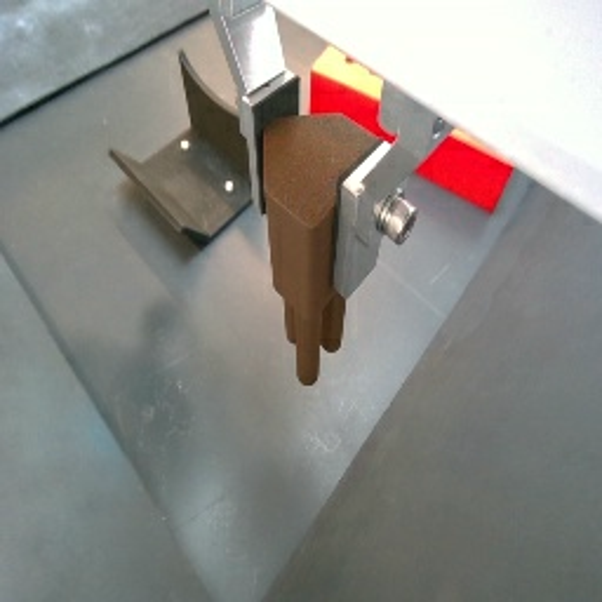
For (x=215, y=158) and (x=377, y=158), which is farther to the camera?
(x=215, y=158)

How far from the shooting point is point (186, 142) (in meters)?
0.42

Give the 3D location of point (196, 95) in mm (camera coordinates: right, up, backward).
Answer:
(-105, 166, -393)

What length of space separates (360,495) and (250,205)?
0.25 m

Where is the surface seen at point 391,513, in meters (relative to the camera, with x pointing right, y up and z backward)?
(0.057, -0.094, -0.213)

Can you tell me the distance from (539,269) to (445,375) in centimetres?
10.4

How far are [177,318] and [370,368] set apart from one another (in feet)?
0.56

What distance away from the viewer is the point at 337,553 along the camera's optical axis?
8.56 inches

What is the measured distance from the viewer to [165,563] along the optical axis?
0.746 feet

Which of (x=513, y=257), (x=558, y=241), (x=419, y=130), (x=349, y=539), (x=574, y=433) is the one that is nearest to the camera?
(x=419, y=130)

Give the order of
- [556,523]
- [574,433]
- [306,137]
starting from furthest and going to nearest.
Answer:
[574,433]
[556,523]
[306,137]

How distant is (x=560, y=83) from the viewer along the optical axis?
0.183 feet

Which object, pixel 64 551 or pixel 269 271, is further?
pixel 269 271

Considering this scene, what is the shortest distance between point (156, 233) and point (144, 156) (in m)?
0.10

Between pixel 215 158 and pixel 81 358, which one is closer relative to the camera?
pixel 81 358

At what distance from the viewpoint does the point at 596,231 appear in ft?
0.92

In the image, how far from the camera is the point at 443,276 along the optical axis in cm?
35.2

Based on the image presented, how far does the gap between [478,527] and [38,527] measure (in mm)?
232

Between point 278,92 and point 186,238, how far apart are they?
0.851 feet

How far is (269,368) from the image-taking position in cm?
30.8

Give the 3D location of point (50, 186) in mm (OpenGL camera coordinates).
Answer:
(-268, 94, -400)

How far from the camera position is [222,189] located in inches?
15.35

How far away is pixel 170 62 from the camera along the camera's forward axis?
1.674 feet
